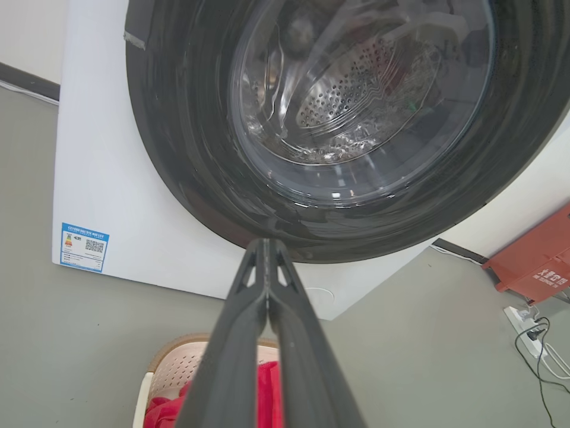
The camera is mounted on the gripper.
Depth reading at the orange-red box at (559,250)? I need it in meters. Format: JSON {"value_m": 1.06}
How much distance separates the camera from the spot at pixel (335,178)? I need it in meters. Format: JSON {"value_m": 0.43}
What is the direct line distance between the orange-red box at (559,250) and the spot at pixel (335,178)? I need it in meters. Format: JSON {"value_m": 1.14}
